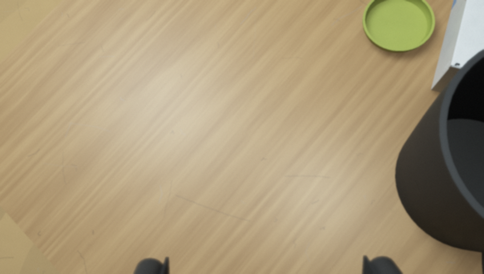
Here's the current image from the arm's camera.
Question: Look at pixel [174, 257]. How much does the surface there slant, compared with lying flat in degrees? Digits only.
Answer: 0

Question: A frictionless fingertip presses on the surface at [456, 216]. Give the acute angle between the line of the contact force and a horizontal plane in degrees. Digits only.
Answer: 2

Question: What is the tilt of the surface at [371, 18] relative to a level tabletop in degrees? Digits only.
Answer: 0

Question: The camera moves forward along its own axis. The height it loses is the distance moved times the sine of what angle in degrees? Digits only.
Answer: 72

